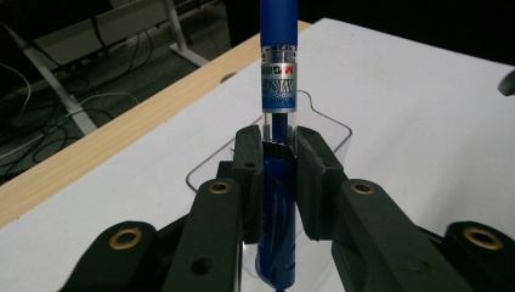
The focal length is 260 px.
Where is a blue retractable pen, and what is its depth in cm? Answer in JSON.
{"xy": [276, 246], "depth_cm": 9.8}
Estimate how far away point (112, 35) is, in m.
1.34
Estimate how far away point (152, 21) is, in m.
1.47
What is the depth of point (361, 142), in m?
0.32
